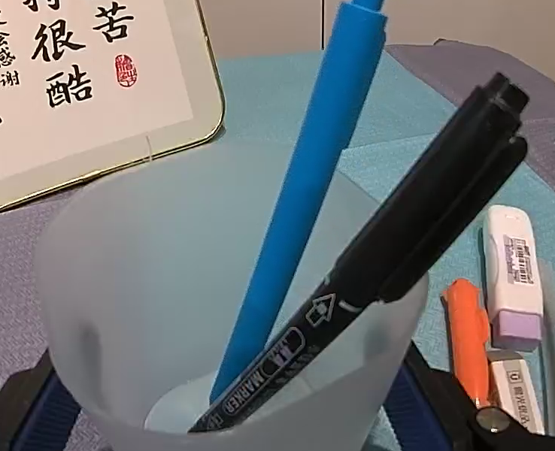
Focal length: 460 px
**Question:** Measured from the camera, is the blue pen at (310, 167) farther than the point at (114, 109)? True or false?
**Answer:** false

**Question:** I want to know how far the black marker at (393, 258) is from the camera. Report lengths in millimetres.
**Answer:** The camera is 73 mm from the black marker at (393, 258).

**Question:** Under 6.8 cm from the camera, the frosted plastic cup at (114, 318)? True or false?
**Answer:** false

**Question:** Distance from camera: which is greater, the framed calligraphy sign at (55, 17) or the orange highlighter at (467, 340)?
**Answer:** That's the framed calligraphy sign.

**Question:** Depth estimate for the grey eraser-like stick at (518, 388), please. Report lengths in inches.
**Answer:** Looks like 5.9 in.

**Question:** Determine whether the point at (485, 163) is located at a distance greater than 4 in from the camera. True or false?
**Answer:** false

